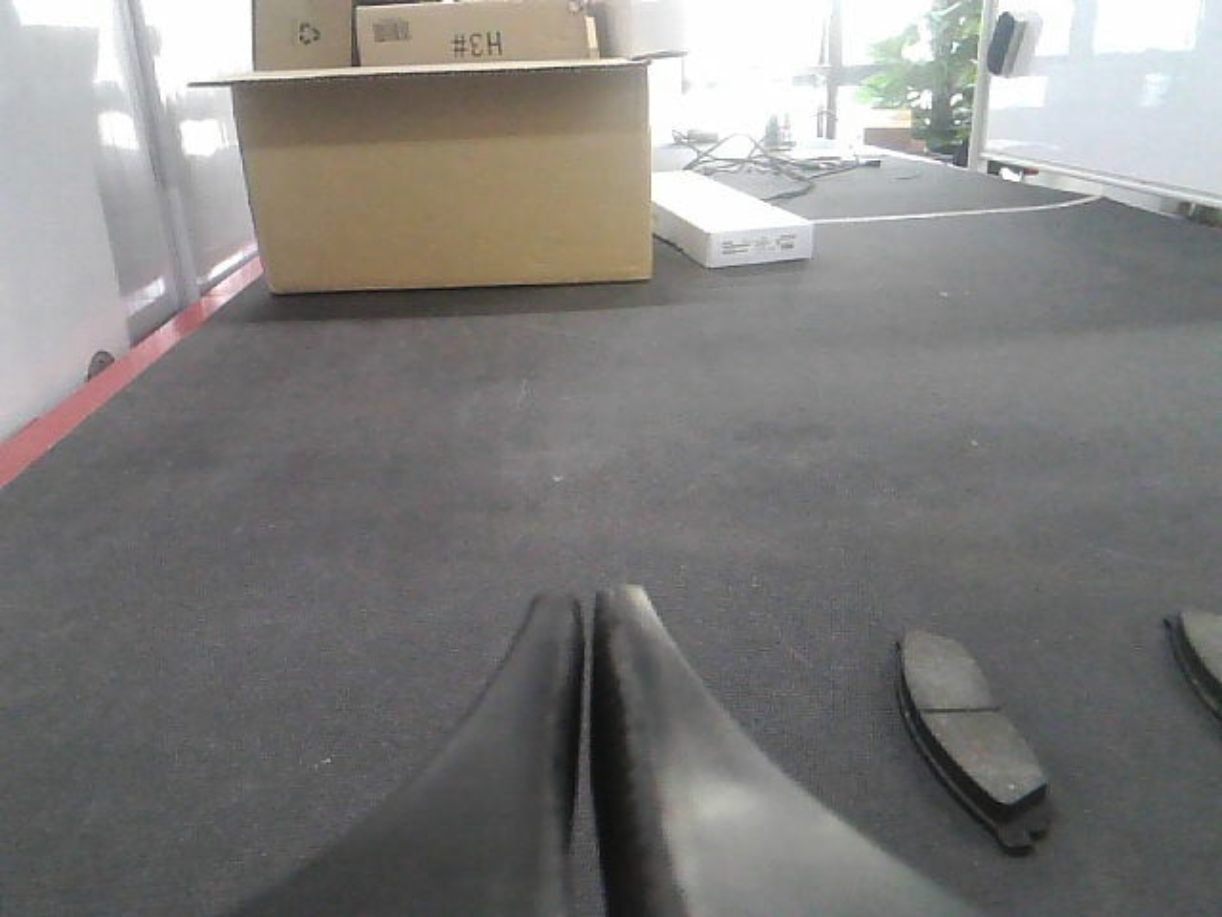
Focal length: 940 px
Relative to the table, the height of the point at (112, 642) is 0.0 cm.
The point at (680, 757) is 19.5 cm above the table.
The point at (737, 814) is 19.7 cm above the table.
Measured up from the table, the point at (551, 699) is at 19.3 cm.
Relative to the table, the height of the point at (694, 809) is 19.7 cm.
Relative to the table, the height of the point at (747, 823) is 19.7 cm.
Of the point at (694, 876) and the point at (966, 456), the point at (966, 456) is lower.
